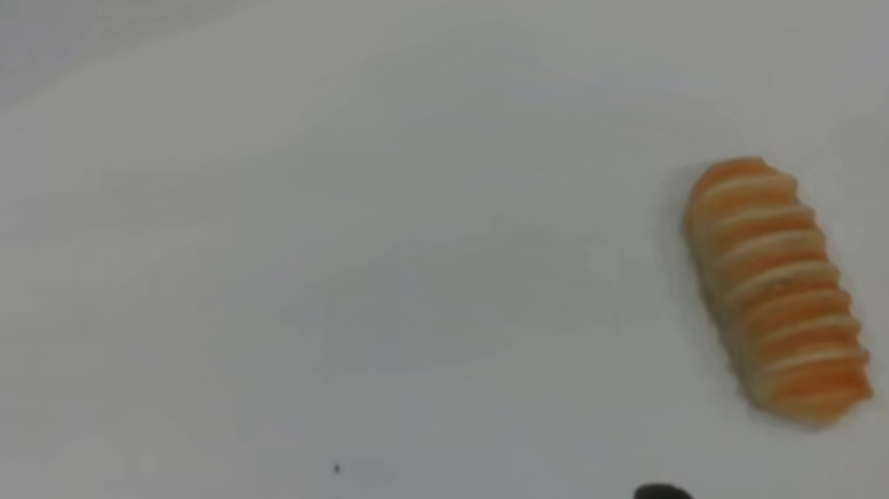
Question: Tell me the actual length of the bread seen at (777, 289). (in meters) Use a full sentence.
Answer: The estimate for the length of the bread seen at (777, 289) is 0.14 m.

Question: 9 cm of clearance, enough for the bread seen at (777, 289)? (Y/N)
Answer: Y

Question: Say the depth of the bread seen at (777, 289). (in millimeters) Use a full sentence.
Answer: The distance from the camera to the bread seen at (777, 289) is 457 mm.

